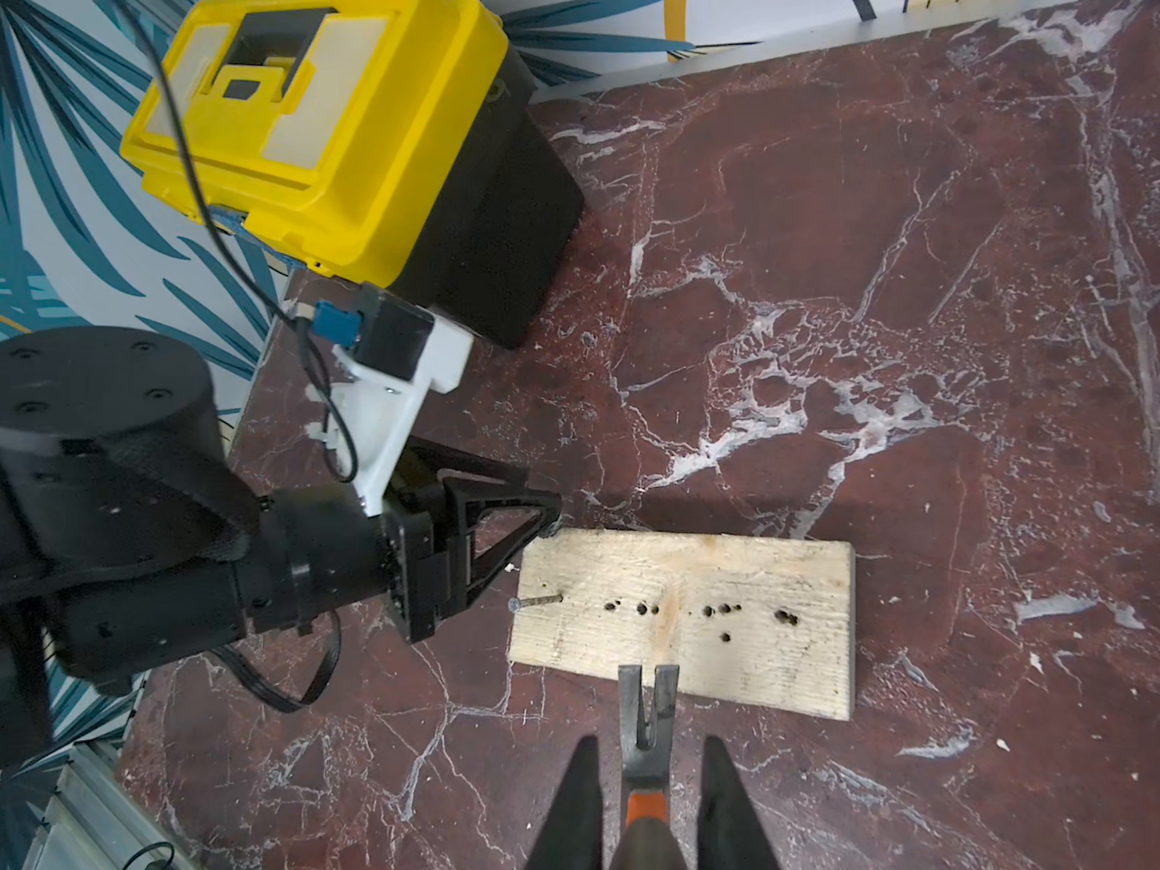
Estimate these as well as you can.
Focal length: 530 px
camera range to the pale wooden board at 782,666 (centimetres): 26.5
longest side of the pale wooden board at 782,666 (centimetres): 20.0
